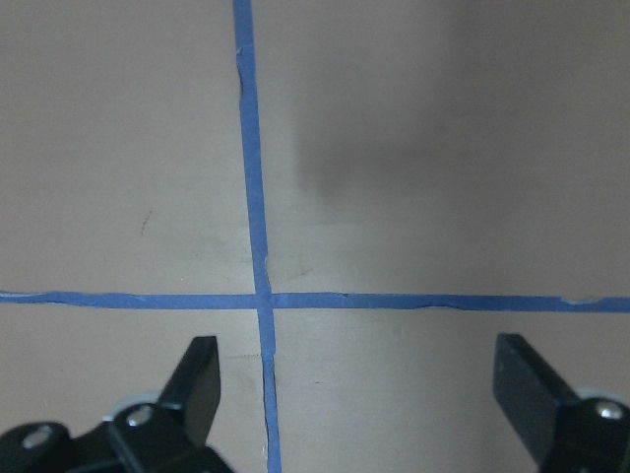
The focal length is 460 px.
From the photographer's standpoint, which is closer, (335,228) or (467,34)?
(467,34)

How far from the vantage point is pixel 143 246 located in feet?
0.935

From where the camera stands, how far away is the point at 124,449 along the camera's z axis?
0.089m

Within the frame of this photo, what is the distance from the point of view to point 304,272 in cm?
27.9

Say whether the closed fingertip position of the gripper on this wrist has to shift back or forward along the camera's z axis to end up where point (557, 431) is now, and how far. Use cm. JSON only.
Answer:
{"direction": "back", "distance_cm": 5.4}

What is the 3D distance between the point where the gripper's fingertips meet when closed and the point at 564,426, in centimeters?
7.1

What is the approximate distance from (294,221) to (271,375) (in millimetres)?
106

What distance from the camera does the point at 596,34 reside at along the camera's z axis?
22.9cm

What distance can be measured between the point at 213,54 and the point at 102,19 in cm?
6.4

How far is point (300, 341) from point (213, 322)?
0.057 metres

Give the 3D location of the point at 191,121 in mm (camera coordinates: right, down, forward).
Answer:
(-75, -64, 261)

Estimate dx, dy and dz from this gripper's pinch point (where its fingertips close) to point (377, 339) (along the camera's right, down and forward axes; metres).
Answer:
(0.022, 0.026, 0.127)

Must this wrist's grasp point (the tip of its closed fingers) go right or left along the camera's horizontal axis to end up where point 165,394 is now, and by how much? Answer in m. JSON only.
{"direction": "left", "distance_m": 0.049}

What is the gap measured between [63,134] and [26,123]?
0.077 ft

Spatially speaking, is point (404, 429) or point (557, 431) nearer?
point (557, 431)

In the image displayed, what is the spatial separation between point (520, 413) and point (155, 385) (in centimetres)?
25.7

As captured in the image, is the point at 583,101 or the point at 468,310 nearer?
the point at 583,101

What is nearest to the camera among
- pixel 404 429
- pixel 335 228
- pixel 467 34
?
pixel 467 34

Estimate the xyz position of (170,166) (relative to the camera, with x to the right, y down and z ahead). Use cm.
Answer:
(-8.9, -4.0, 26.9)

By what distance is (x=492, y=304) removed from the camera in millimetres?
272

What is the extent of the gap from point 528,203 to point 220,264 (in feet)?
0.599

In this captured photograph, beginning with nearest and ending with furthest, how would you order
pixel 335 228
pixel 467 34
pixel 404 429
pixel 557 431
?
1. pixel 557 431
2. pixel 467 34
3. pixel 335 228
4. pixel 404 429

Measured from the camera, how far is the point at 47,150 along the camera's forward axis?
0.274 meters

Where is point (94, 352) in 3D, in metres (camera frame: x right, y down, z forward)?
(-0.154, 0.079, 0.309)

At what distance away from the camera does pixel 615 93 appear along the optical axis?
0.236 metres

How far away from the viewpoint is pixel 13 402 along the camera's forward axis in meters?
0.328

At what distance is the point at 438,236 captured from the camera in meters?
0.265
